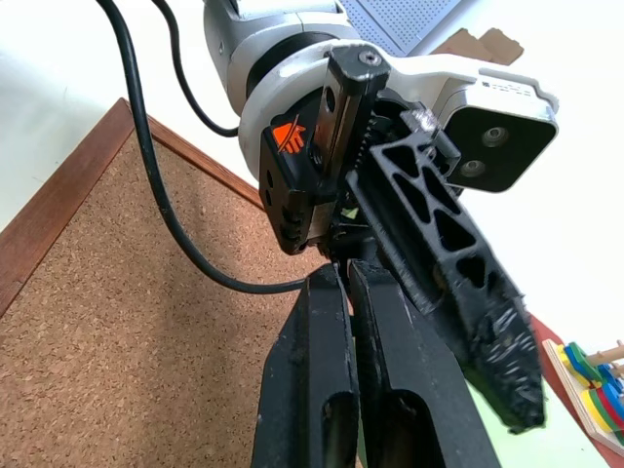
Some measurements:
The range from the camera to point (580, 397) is 48.4 centimetres.
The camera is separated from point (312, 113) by 12.6 centimetres.
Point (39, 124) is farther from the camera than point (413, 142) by 12.1 centimetres.
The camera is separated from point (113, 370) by 15.4 centimetres.
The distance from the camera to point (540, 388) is 7.9 centimetres.
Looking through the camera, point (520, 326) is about 8.2 centimetres away.
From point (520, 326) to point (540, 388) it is 1.3 centimetres.
